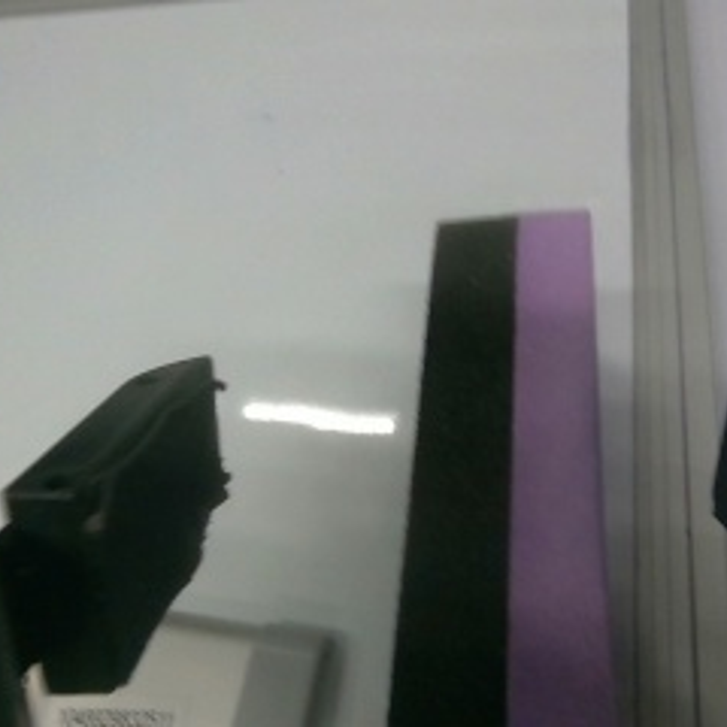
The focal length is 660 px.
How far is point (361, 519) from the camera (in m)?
0.151
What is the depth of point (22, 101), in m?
0.258
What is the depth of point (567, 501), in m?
0.094
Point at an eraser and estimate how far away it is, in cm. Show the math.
Position in the image: (513, 468)
Edge pixels: (413, 469), (601, 469)
Size in the image = 601 - 413 = 188 px
True size ~ 2.8 cm
Depth = focal length * true size / size in the image = 660 * 2.8 / 188 = 9.8 cm
